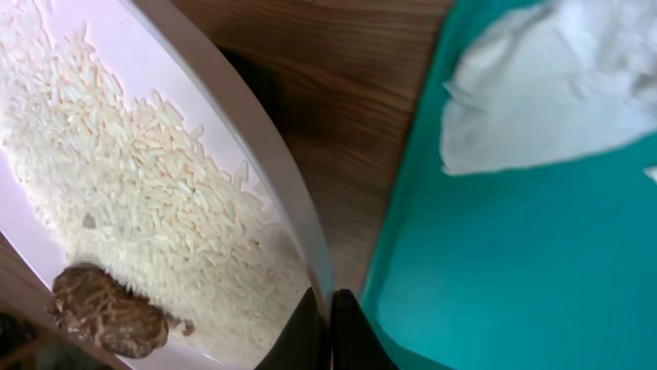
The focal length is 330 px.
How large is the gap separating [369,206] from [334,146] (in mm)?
54

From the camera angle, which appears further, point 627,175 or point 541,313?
point 541,313

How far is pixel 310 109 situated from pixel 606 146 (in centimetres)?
19.5

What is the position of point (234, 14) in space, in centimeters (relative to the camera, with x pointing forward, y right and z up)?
(25.9, -7.5, 13.4)

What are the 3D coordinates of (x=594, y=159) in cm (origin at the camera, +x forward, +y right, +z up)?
(20.6, 16.5, 1.7)

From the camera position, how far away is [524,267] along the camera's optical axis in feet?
0.773

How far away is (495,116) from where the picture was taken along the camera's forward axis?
0.663 feet

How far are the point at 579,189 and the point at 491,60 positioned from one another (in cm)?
10.5

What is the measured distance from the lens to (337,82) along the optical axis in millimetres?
247

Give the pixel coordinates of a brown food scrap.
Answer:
(108, 307)

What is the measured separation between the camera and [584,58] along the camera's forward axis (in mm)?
174

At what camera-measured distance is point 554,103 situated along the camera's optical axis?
192 mm

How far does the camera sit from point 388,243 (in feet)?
0.858

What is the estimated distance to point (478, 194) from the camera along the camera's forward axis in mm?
234

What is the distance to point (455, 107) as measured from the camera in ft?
0.718

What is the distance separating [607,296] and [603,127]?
0.116 m

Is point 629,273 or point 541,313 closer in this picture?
point 629,273
